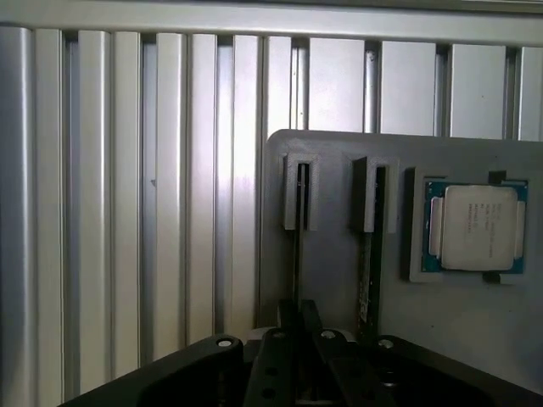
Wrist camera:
(1) Guess how far the slotted grey holder near column 335, row 254 is from the lens. Answer in mm. Reply in plain English.
Solution: I'd estimate 174 mm.
(2) Guess how far pixel column 385, row 81 is from the lens. Answer in mm. Reply in plain English.
Solution: I'd estimate 181 mm.
(3) Guess how far the ribbed aluminium table near column 128, row 213 is from the lens. Answer in mm. Reply in plain English.
Solution: I'd estimate 177 mm.
(4) Guess how far the processor chip near column 475, row 228 is from the lens. Answer in mm. Reply in plain English.
Solution: I'd estimate 163 mm.
(5) Guess how far the ram near column 297, row 254 is from the lens. Answer in mm. Reply in plain English.
Solution: I'd estimate 168 mm.
